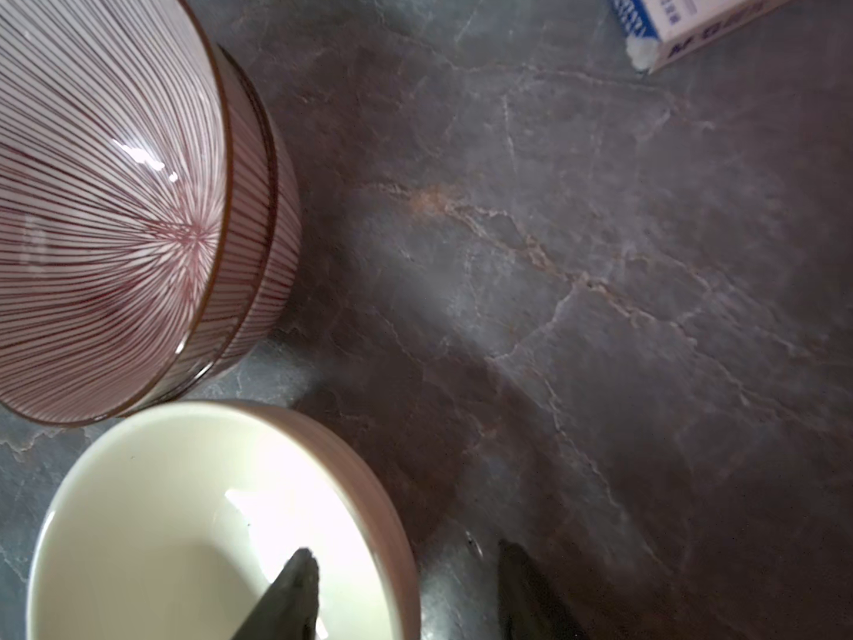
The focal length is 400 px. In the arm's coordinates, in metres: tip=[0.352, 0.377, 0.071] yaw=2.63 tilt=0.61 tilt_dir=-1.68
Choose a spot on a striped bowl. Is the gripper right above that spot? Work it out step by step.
Striped bowl: pixel (111, 189)
Spot straight below the gripper: (403, 572)
Error right in the picture ≈ -0.118 m
Error up in the picture ≈ 0.109 m
Picture right, in the arm's axes = (cos(yaw), sin(yaw)) = (cos(2.63), sin(2.63)) = (-0.872, 0.490)
Picture up, in the arm's axes = (-sin(yaw), cos(yaw)) = (-0.490, -0.872)
Move = error right · picture right + error up · picture up = -0.118 · (-0.872, 0.490) + 0.109 · (-0.490, -0.872) = (0.049, -0.153) m
Goal = tip + move = (0.352, 0.377) + (0.049, -0.153) = (0.401, 0.224) m
Distance to move = √(0.049² + (-0.153)²) = 0.161 m
Lined up (within 0.02 m)? 0.161 ≥ 0.02, so no
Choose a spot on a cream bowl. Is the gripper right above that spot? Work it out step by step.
Cream bowl: pixel (190, 501)
Spot straight below the gripper: (403, 572)
Error right in the picture ≈ -0.079 m
Error up in the picture ≈ 0.005 m
Picture right, in the arm's axes = (cos(yaw), sin(yaw)) = (cos(2.63), sin(2.63)) = (-0.872, 0.490)
Picture up, in the arm's axes = (-sin(yaw), cos(yaw)) = (-0.490, -0.872)
Move = error right · picture right + error up · picture up = -0.079 · (-0.872, 0.490) + 0.005 · (-0.490, -0.872) = (0.066, -0.043) m
Goal = tip + move = (0.352, 0.377) + (0.066, -0.043) = (0.418, 0.334) m
Distance to move = √(0.066² + (-0.043)²) = 0.079 m
Lined up (within 0.02 m)? 0.079 ≥ 0.02, so no
